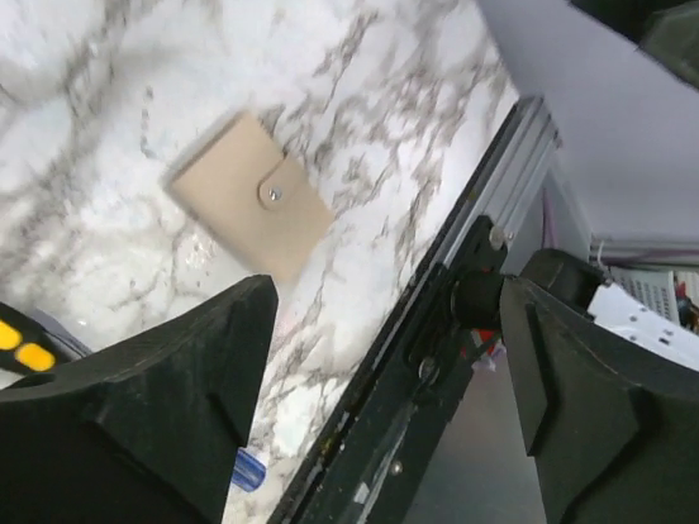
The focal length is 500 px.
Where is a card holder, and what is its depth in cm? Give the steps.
Pixel: (251, 194)
Opposite edges: (206, 147), (308, 254)
Apparent size = √((308 - 206)² + (254 - 147)²) = 148 px
Physical size ≈ 11.0 cm
Depth = focal length · physical size / apparent size = 500 · 11.0 / 148 = 37.2 cm
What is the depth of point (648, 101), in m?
0.61
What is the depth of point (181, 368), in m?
0.09
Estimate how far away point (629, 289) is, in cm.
84.9
